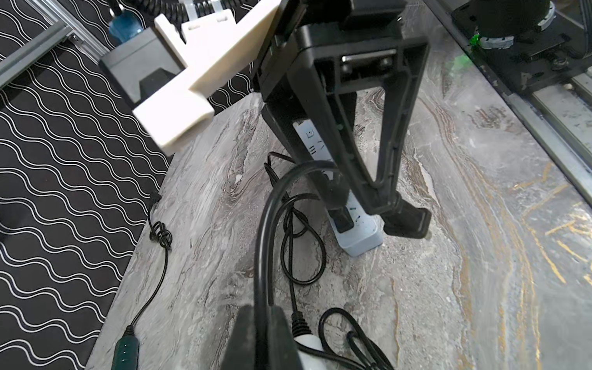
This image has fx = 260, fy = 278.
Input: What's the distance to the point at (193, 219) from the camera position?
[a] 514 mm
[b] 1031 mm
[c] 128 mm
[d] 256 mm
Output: [a]
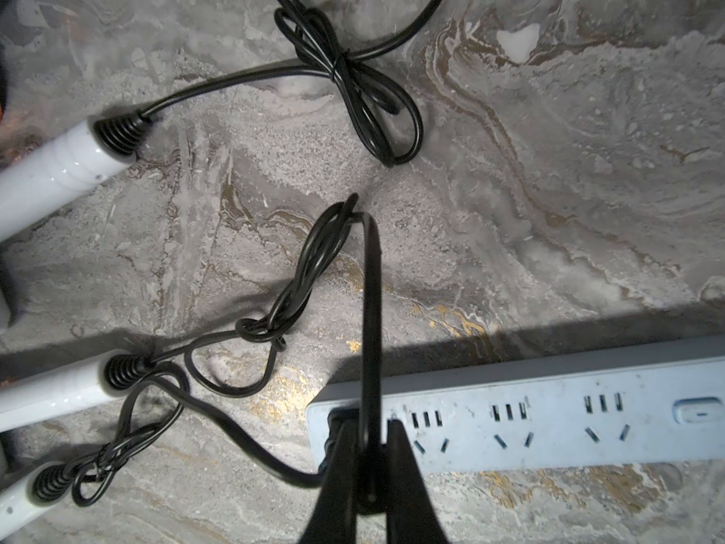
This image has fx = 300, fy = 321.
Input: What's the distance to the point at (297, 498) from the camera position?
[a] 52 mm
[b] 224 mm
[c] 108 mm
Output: [b]
